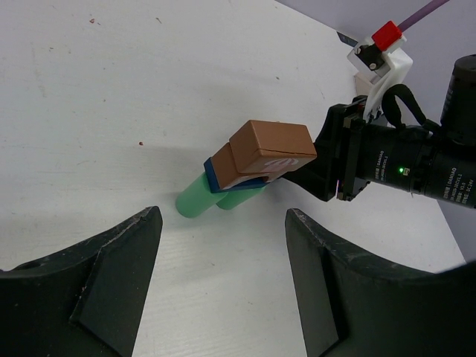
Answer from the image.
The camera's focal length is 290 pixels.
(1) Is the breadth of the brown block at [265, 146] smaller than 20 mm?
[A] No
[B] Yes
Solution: A
